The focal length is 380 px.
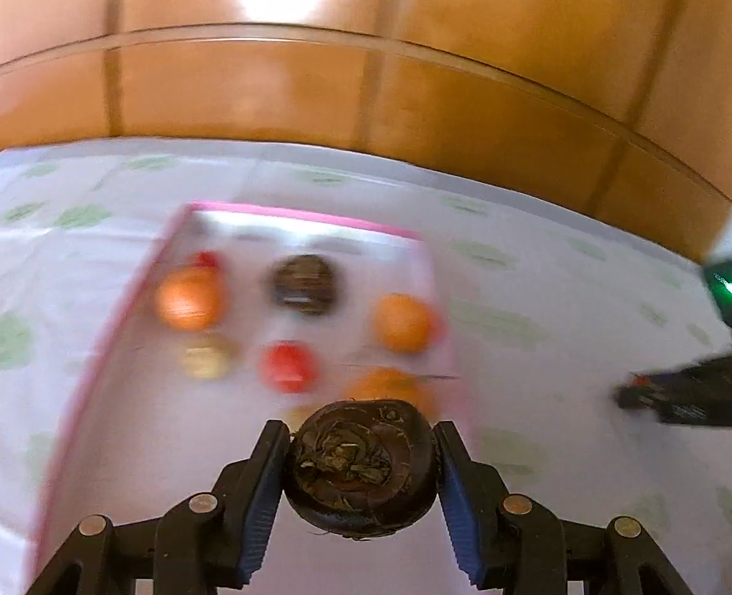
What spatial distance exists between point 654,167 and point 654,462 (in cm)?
51.6

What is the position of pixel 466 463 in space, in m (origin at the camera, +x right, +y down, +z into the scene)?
(0.026, 0.043, 0.090)

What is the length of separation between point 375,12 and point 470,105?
178 mm

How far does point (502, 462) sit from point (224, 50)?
0.54 metres

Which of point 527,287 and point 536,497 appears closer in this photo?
point 536,497

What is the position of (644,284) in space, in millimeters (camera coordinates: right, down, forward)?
(387, -27, 429)

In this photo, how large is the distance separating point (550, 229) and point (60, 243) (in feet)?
1.80

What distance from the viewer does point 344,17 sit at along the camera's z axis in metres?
0.38

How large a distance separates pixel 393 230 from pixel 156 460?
0.773ft

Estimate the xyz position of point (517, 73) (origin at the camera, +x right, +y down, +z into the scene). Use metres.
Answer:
(0.202, -0.304, 0.423)

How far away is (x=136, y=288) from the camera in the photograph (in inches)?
7.90

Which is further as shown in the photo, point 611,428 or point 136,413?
point 611,428

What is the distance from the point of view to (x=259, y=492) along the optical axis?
0.08 metres

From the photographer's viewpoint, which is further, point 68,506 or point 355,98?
point 355,98

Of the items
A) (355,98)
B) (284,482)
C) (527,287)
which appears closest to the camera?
(284,482)

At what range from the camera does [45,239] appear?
0.856ft

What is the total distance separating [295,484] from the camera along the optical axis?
95 millimetres

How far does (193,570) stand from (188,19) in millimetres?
551

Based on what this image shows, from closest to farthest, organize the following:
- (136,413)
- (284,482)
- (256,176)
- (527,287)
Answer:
(284,482), (136,413), (527,287), (256,176)

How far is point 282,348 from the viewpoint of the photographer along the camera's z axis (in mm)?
196

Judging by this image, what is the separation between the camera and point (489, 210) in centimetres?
44.7

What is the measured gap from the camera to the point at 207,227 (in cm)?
28.8

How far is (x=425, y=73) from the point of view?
43.5cm
